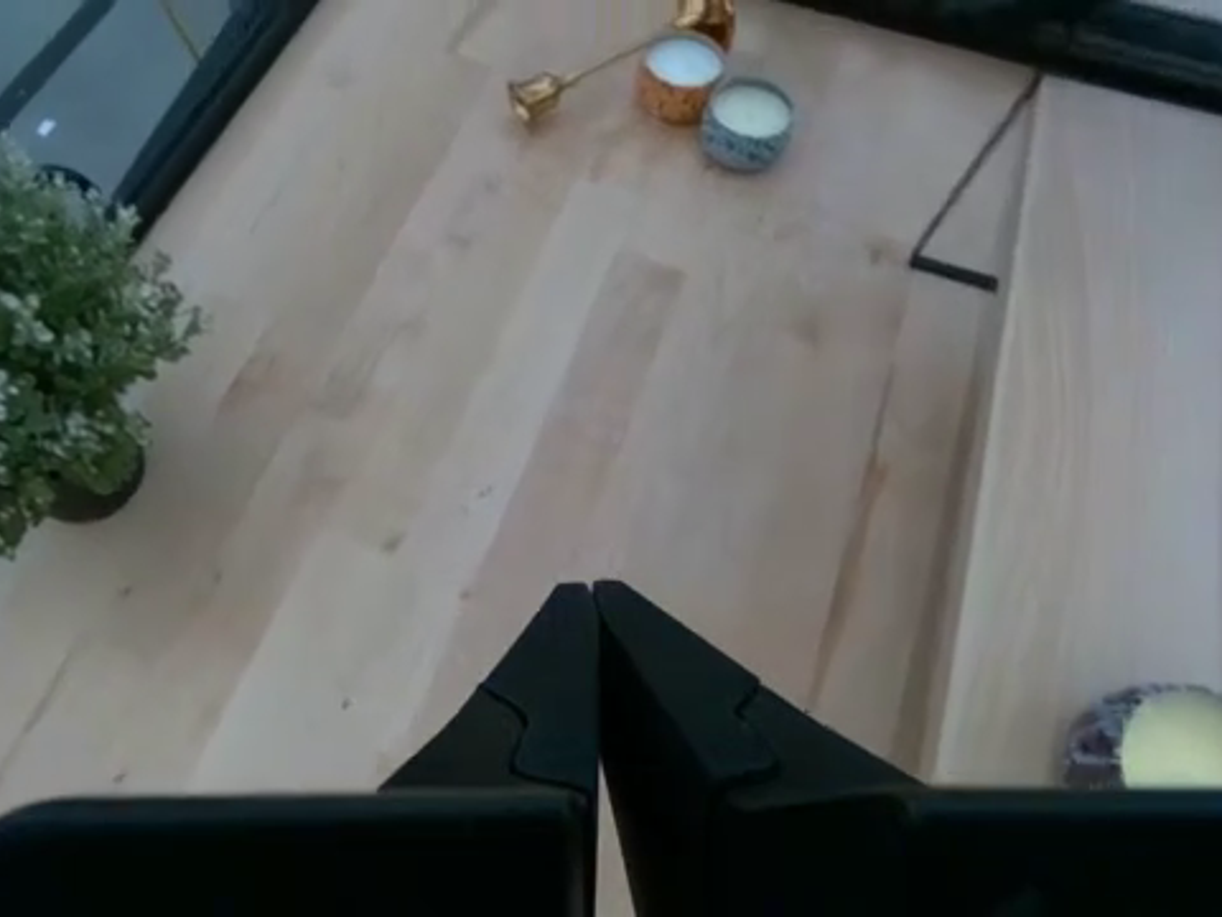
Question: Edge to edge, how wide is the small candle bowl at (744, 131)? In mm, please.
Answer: About 59 mm.

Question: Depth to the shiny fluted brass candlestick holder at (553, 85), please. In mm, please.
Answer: About 584 mm.

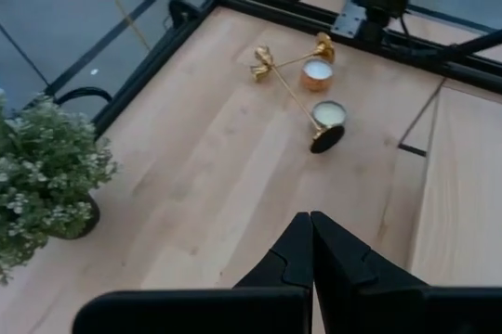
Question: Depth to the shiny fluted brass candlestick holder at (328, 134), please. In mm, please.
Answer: About 489 mm.

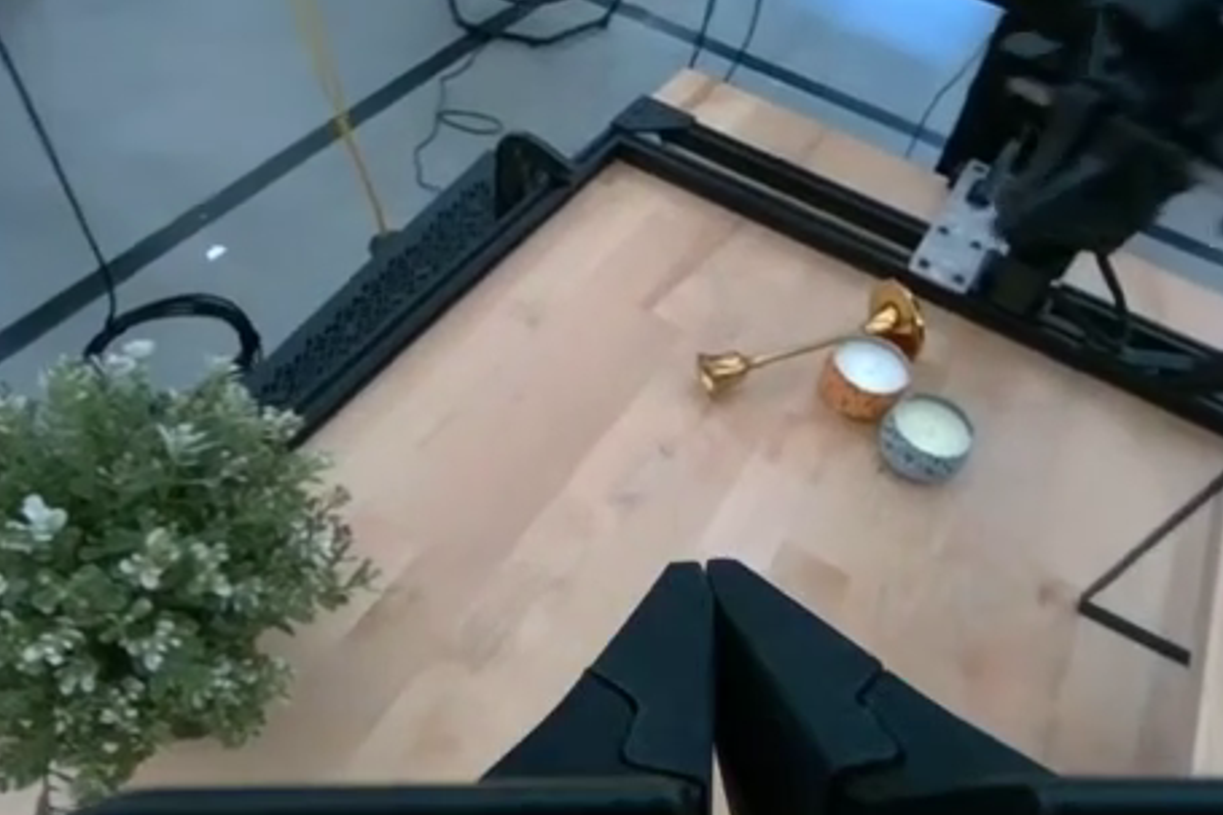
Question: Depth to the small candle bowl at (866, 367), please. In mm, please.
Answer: About 630 mm.

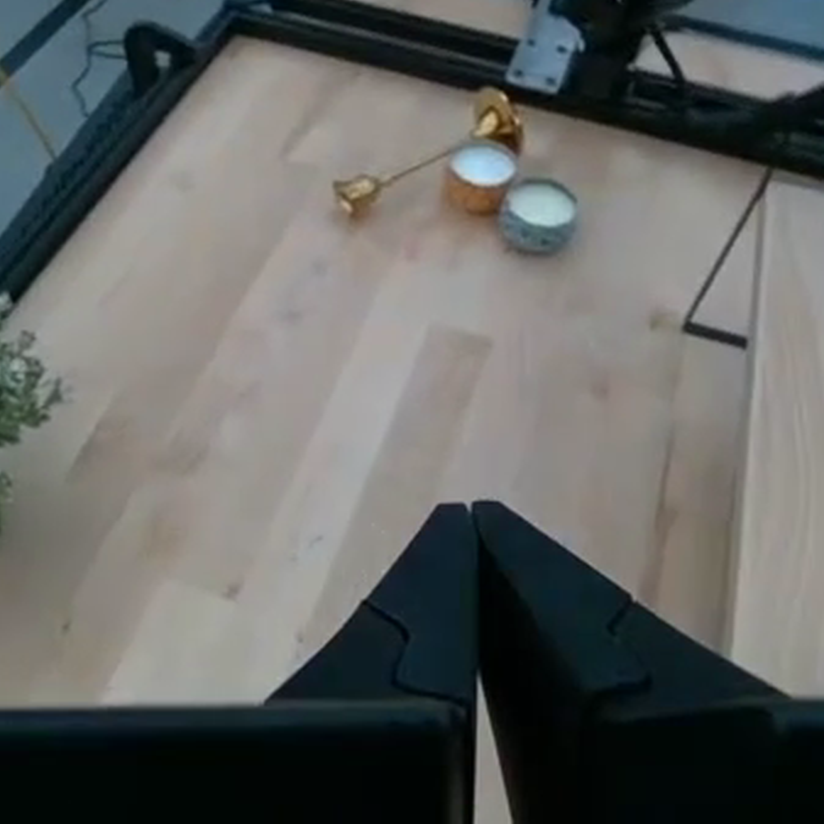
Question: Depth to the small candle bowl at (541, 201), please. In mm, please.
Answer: About 644 mm.

